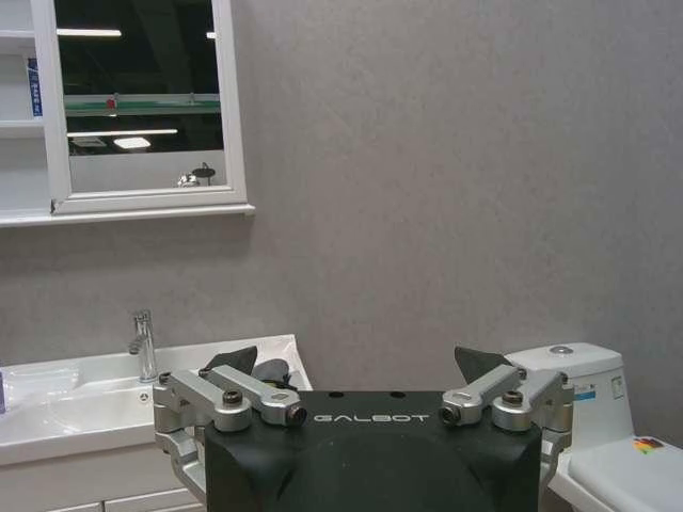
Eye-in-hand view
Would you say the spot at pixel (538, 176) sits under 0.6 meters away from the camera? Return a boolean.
False
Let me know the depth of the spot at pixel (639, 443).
Seen from the camera, the spot at pixel (639, 443) lies at a depth of 1.19 meters.
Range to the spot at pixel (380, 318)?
From the lens, the spot at pixel (380, 318) is about 1.32 meters away.
